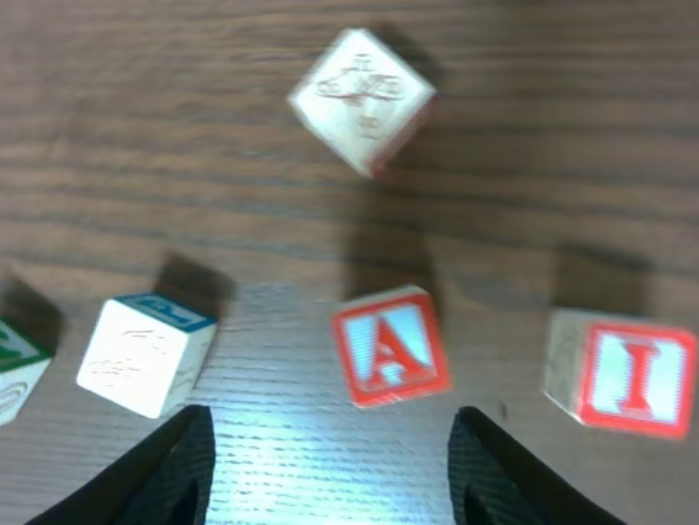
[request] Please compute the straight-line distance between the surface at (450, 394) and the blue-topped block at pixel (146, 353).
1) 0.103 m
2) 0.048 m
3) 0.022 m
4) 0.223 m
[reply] 1) 0.103 m
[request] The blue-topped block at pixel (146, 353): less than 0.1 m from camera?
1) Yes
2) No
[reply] 2) No
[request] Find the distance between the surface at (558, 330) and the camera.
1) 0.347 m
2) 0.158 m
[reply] 2) 0.158 m
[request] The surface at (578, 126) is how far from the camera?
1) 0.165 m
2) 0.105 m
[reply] 1) 0.165 m
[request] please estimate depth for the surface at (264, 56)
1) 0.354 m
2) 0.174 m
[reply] 2) 0.174 m
